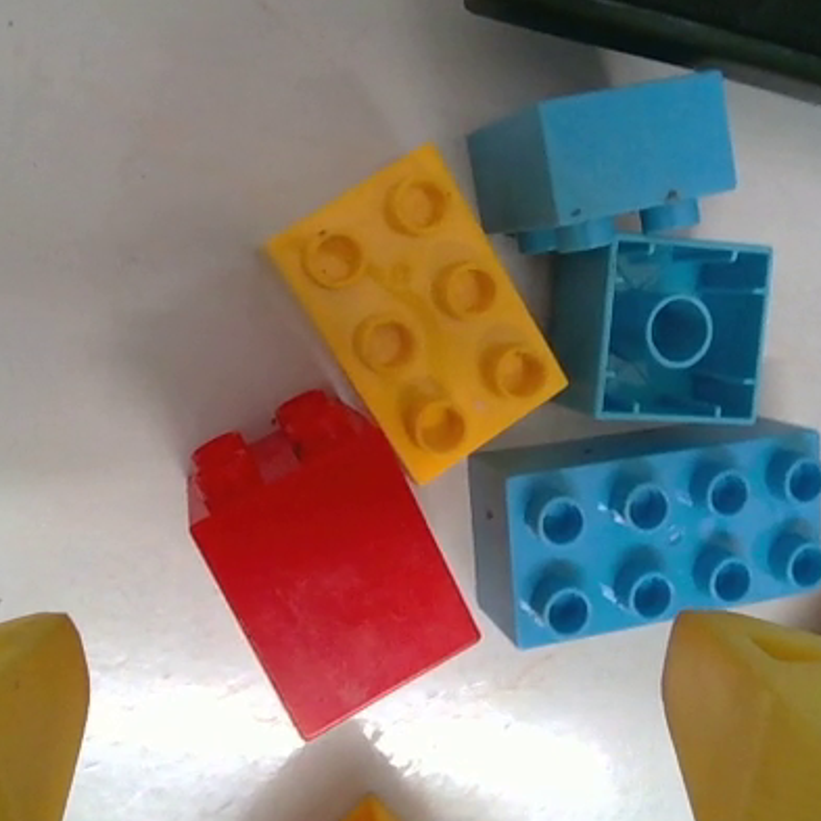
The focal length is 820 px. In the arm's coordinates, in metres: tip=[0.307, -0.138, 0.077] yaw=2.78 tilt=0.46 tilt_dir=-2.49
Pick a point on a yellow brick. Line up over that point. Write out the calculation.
Yellow brick: at (416, 310)
Spot straight below the gripper: (324, 575)
Gap right in the picture: about 0.018 m
Gap up in the picture: about 0.039 m
Picture right, in the arm's axes = (cos(yaw), sin(yaw)) = (cos(2.78), sin(2.78)) = (-0.935, 0.354)
Picture up, in the arm's axes = (-sin(yaw), cos(yaw)) = (-0.354, -0.935)
Move = gap right * picture right + gap up * picture up = 0.018 * (-0.935, 0.354) + 0.039 * (-0.354, -0.935) = (-0.031, -0.030) m
New position = tip + move = (0.307, -0.138) + (-0.031, -0.030) = (0.276, -0.168) m
Distance to move = sqrt((-0.031)^2 + (-0.030)^2) = 0.043 m
Lined up before moving (within 0.02 m)? 0.043 >= 0.02, so no
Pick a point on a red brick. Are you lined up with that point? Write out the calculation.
Red brick: at (331, 563)
Spot straight below the gripper: (324, 575)
Gap right in the picture: about 0.002 m
Gap up in the picture: about 0.002 m
Picture right, in the arm's axes = (cos(yaw), sin(yaw)) = (cos(2.78), sin(2.78)) = (-0.935, 0.354)
Picture up, in the arm's axes = (-sin(yaw), cos(yaw)) = (-0.354, -0.935)
Move = gap right * picture right + gap up * picture up = 0.002 * (-0.935, 0.354) + 0.002 * (-0.354, -0.935) = (-0.003, -0.001) m
New position = tip + move = (0.307, -0.138) + (-0.003, -0.001) = (0.304, -0.139) m
Distance to move = sqrt((-0.003)^2 + (-0.001)^2) = 0.003 m
Lined up (within 0.02 m)? 0.003 < 0.02, so yes
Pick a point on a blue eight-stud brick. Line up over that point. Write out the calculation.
Blue eight-stud brick: at (648, 529)
Spot straight below the gripper: (324, 575)
Gap right in the picture: about 0.059 m
Gap up in the picture: about 0.000 m
Picture right, in the arm's axes = (cos(yaw), sin(yaw)) = (cos(2.78), sin(2.78)) = (-0.935, 0.354)
Picture up, in the arm's axes = (-sin(yaw), cos(yaw)) = (-0.354, -0.935)
Move = gap right * picture right + gap up * picture up = 0.059 * (-0.935, 0.354) + 0.000 * (-0.354, -0.935) = (-0.055, 0.021) m
New position = tip + move = (0.307, -0.138) + (-0.055, 0.021) = (0.252, -0.117) m
Distance to move = sqrt((-0.055)^2 + 0.021^2) = 0.059 m
Lined up before moving (within 0.02 m)? 0.059 >= 0.02, so no
